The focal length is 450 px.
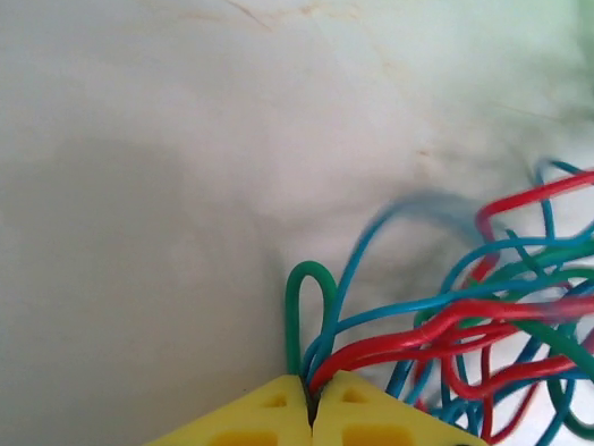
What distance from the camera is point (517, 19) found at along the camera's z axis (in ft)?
0.383

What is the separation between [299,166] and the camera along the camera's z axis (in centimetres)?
9.6

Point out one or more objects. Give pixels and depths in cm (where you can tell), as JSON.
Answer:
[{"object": "pale table", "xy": [112, 133], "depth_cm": 8.1}, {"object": "cables", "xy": [509, 309]}]

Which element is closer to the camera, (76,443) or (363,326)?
(76,443)

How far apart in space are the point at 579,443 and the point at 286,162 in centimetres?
13.5

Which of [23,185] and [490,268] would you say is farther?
[490,268]

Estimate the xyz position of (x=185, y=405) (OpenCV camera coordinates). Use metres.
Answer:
(-0.023, 0.037, 0.089)

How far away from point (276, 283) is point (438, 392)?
51 mm

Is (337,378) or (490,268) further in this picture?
(490,268)

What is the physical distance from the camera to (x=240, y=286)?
3.63 inches

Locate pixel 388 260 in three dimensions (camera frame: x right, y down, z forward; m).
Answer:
(0.022, 0.009, 0.106)

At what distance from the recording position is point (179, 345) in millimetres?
88

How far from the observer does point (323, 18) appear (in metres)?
0.095

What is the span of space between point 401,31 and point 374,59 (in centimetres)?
1.0

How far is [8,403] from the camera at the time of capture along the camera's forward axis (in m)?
0.077

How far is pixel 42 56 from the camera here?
7.6cm

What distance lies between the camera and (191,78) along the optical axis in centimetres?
8.6

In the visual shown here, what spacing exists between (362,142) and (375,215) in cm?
1.7
